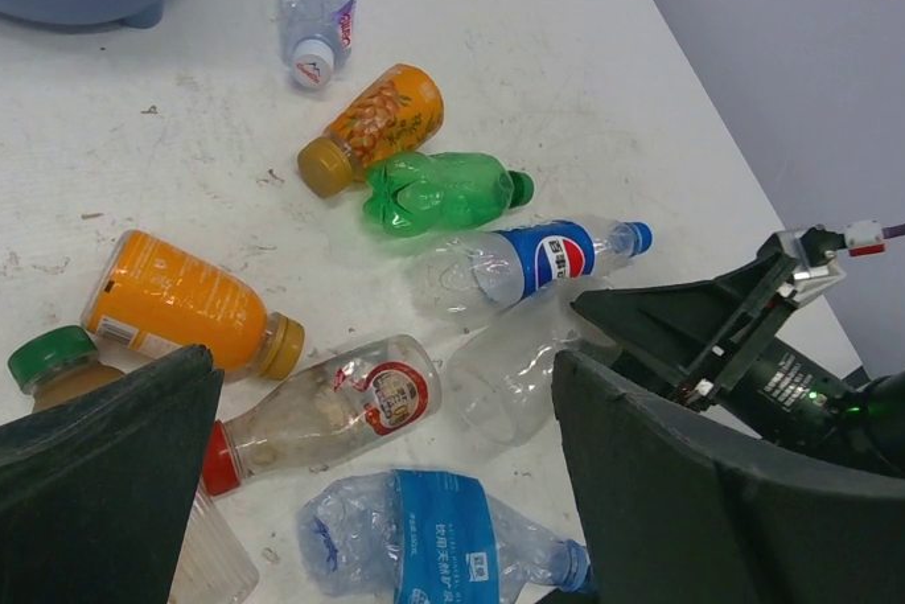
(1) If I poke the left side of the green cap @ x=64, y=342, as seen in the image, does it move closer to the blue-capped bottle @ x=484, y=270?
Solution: yes
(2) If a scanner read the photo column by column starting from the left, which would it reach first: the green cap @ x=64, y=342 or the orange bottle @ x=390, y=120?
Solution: the green cap
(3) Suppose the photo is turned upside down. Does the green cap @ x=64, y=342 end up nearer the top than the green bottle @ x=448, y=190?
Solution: yes
